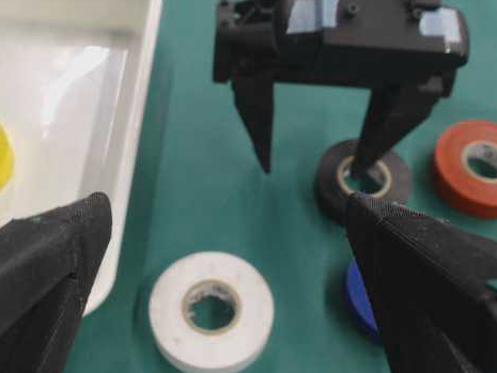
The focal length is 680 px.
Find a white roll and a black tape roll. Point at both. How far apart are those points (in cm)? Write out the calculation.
White roll: at (203, 353), depth ≈ 40.0 cm
Black tape roll: at (391, 173), depth ≈ 47.3 cm
Difference in the image plane ≈ 16.8 cm
Depth difference = 47.3 - 40.0 = 7.3 cm
Total distance = √(difference in the image plane² + depth difference²) = √(16.8² + 7.3²) = 18.3 cm
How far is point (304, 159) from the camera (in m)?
0.50
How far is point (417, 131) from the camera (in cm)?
51.6
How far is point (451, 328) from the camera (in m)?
0.10
